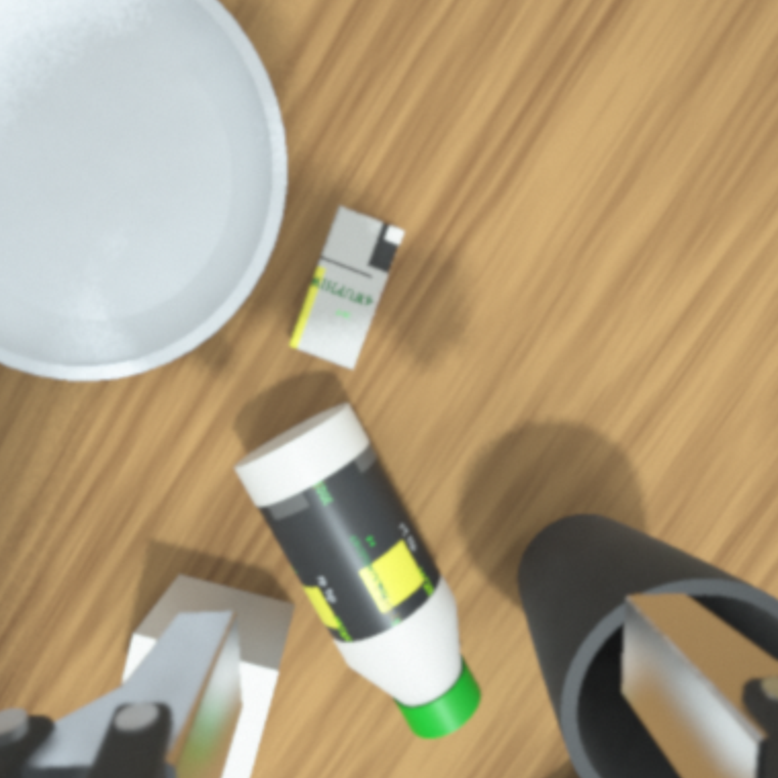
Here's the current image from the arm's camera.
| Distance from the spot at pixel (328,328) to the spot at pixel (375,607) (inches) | 4 inches |
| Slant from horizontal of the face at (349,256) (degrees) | 0° |
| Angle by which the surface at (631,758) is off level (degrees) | 85° |
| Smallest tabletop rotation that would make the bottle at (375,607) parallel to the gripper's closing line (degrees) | 64° |
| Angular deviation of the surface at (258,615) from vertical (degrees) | 0° |
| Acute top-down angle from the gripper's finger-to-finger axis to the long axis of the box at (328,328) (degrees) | 67° |
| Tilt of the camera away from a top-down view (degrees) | 6° |
